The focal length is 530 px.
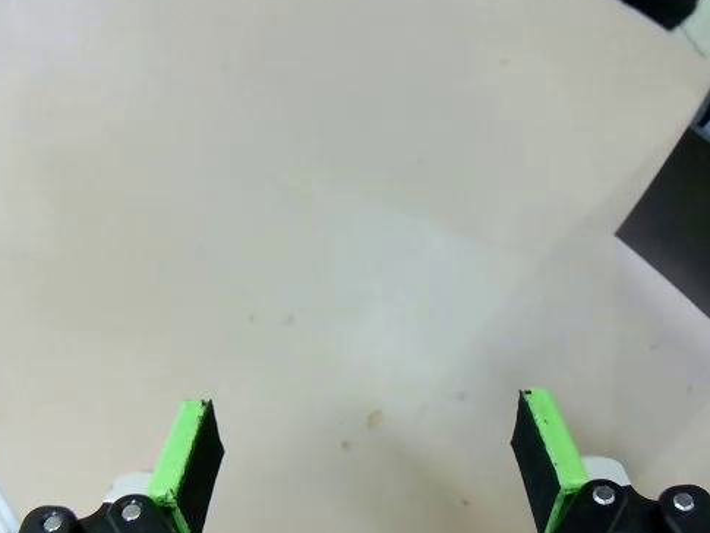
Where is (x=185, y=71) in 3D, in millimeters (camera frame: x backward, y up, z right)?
(-383, 153, -132)

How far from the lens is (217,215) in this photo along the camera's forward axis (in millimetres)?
349

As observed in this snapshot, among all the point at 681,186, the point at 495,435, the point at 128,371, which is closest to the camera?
the point at 681,186

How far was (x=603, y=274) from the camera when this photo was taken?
28.0 centimetres

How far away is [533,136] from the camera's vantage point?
306 mm

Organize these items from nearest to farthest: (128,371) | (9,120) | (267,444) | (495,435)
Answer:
1. (495,435)
2. (267,444)
3. (128,371)
4. (9,120)

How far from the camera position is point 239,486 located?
0.309 meters

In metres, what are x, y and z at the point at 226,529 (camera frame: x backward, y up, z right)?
(-0.306, -0.168, -0.081)

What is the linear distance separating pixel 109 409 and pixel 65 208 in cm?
16.8

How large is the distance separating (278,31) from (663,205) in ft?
0.955

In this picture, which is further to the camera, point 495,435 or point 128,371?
point 128,371

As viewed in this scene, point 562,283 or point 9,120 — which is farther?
point 9,120

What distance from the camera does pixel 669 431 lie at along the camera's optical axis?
0.253 meters

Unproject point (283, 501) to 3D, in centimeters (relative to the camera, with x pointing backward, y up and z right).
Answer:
(-30.0, -14.3, -4.3)

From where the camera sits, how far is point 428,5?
13.45 inches

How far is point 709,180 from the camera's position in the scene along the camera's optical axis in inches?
6.39

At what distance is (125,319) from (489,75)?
0.298 meters

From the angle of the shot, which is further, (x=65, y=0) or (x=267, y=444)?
(x=65, y=0)

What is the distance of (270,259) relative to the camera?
333 mm

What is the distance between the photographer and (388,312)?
1.008 ft

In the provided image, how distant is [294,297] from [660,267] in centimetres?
21.6

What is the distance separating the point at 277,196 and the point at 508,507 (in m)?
0.236

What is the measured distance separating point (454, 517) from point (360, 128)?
9.58 inches
